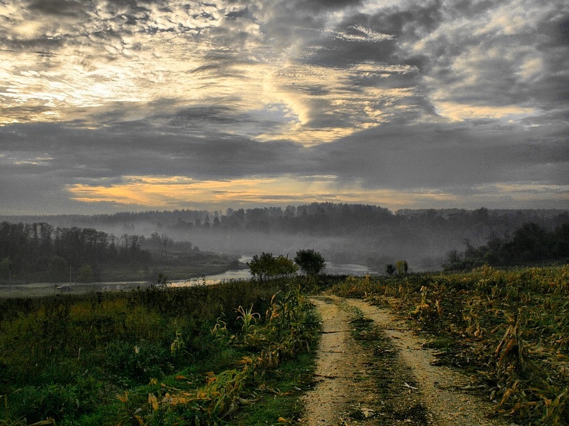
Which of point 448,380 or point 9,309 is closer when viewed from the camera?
point 448,380

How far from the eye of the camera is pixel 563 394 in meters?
5.74

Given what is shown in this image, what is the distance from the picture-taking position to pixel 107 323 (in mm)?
11663

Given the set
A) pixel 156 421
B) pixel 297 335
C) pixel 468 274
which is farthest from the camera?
pixel 468 274

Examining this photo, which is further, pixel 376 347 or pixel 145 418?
pixel 376 347

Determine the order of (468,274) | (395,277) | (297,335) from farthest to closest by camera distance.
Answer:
(395,277) > (468,274) > (297,335)

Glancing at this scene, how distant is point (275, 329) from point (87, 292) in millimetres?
15075

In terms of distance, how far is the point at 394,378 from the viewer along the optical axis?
7566 millimetres

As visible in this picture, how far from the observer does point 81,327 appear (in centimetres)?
1121

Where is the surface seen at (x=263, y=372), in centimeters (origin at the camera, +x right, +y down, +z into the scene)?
(-40, 310, 812)

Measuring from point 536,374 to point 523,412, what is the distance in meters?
1.42

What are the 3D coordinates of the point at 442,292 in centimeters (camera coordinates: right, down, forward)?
(559, 283, 1495)

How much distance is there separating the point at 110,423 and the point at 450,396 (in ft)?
17.1

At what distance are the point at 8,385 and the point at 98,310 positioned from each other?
7.01 metres

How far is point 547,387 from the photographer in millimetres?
6333

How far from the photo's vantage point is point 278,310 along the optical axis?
13128 millimetres

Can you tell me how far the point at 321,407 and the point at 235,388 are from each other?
4.83 feet

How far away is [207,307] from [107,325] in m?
3.43

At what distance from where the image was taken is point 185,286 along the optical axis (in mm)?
23496

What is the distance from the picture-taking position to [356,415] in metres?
6.00

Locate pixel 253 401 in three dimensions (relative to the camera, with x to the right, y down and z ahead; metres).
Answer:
(-0.50, 3.09, 6.83)

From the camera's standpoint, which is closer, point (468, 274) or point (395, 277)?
point (468, 274)

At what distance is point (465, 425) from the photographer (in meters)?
5.63
